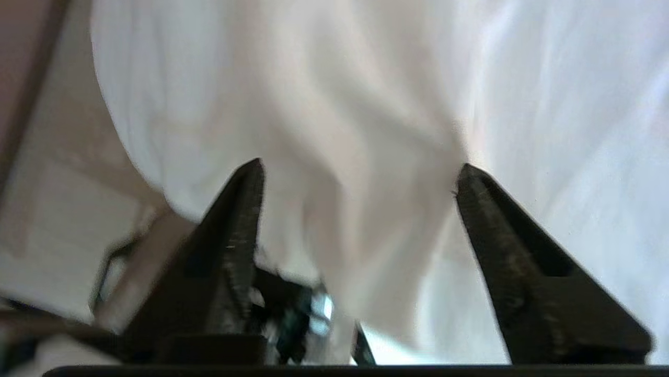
- the surface at column 573, row 206 camera distance: 149mm
- depth of the surface at column 559, row 104: 147mm
- the surface at column 74, row 151 range from camera: 908mm
- the surface at column 501, row 129 depth (from camera): 151mm
- distance camera to the surface at column 540, row 186: 149mm
- depth reading for the surface at column 450, row 337: 160mm
